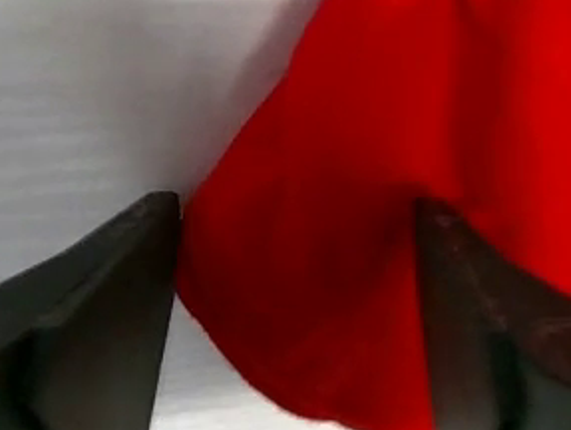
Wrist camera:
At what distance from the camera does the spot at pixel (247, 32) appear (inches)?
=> The depth is 5.4 in.
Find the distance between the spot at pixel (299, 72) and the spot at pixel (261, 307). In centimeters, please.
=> Best guess: 4.5 cm.
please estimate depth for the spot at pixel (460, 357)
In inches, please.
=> The camera is 3.7 in from the spot at pixel (460, 357).
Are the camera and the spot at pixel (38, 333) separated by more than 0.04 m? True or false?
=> True
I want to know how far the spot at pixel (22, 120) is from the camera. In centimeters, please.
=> 13.6 cm, roughly.
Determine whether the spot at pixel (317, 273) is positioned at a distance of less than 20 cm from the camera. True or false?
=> True
